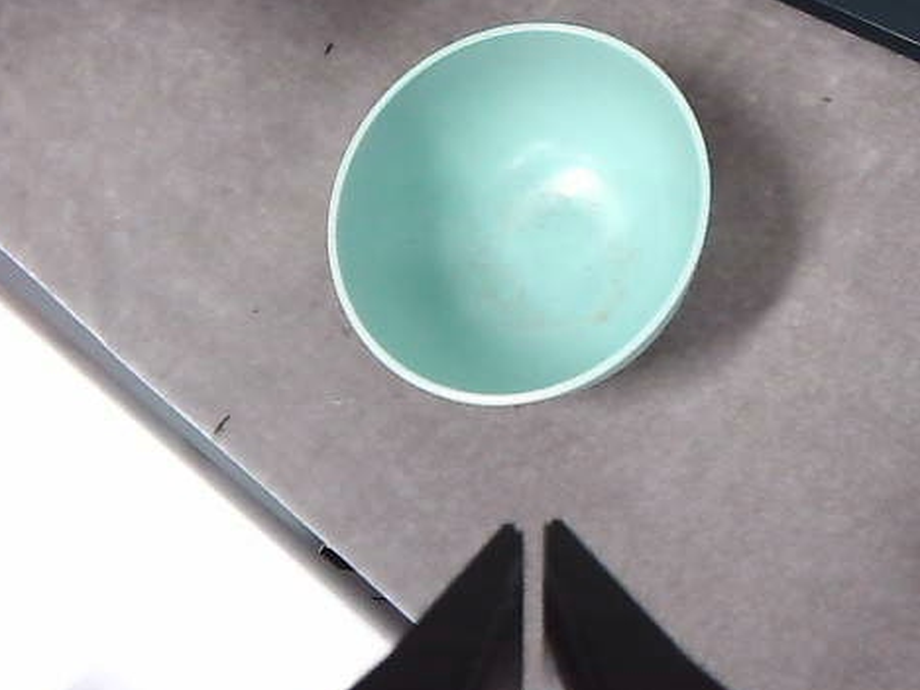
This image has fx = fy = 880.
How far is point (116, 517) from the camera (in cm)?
34.5
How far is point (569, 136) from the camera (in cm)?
30.5
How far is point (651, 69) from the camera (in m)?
0.25
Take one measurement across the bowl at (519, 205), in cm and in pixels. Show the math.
Physical size ≈ 11.6 cm
Edges: (331, 214), (708, 214)
Size in pixels = 708 - 331 = 377 px
